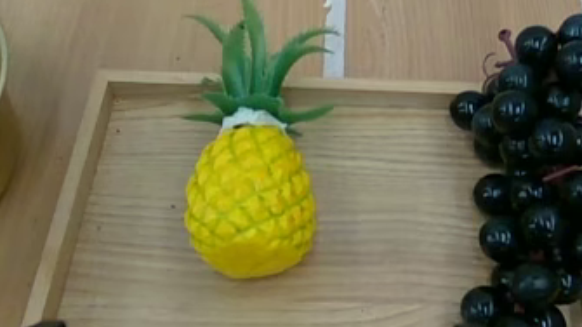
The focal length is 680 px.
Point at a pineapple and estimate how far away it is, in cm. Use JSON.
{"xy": [251, 216], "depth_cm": 27.9}
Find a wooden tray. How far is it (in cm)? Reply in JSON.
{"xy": [362, 315], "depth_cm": 31.4}
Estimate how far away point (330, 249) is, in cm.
33.1
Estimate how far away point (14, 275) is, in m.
0.332
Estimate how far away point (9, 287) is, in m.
0.329
